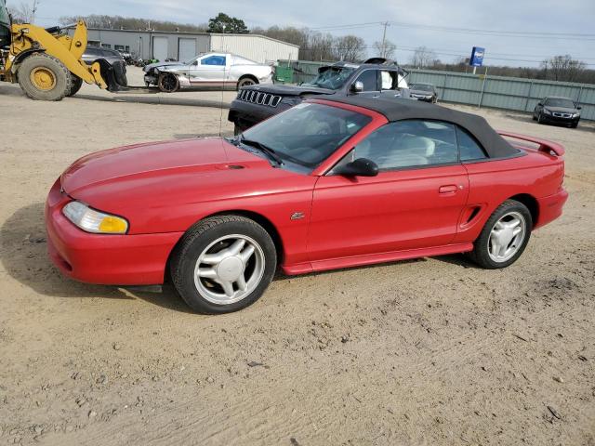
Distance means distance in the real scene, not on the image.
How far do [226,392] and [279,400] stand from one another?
0.28m

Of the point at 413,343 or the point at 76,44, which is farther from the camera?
the point at 76,44

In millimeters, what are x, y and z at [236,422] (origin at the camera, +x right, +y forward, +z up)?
(-295, 2375, -966)

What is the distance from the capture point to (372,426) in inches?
95.0

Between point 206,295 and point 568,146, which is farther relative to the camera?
point 568,146

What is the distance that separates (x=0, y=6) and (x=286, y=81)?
81.5 ft

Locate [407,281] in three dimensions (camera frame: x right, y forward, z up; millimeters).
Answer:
(914, 4070, -482)

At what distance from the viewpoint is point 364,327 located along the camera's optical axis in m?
3.31

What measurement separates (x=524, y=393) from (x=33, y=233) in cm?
395

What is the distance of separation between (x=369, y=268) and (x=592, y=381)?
71.8 inches

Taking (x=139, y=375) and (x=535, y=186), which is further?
(x=535, y=186)

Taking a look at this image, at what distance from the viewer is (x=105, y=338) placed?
2.91 m

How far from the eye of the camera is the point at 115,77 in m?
14.9

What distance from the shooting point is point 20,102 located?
43.7 feet

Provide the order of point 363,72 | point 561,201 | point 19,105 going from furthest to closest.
point 19,105 → point 363,72 → point 561,201

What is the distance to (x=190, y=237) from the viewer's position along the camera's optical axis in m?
3.04

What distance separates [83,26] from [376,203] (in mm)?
14170

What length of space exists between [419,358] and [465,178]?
5.40 ft

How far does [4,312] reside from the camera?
3051 mm

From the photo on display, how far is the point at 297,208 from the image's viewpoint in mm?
3324

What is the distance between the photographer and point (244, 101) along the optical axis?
8.73m

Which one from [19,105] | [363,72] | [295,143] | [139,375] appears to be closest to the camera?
[139,375]

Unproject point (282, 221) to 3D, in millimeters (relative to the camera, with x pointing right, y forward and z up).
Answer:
(-103, 3301, 9)
